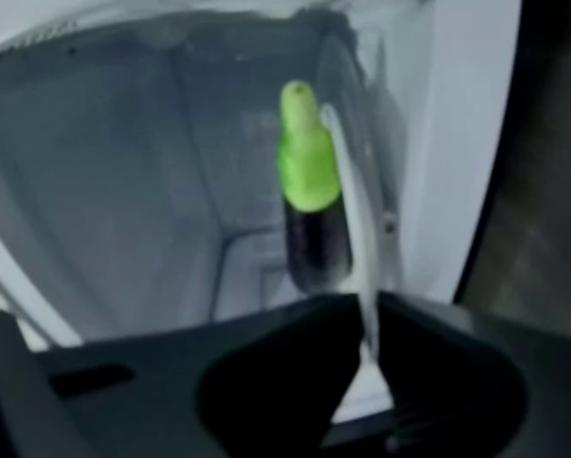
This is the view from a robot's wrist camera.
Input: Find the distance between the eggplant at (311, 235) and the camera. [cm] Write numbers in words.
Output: thirteen centimetres
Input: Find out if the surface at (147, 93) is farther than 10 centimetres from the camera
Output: yes
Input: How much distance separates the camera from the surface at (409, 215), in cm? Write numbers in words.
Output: ten centimetres
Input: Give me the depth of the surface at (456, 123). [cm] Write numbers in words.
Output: seven centimetres
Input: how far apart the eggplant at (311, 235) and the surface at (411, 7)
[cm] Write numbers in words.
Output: eleven centimetres
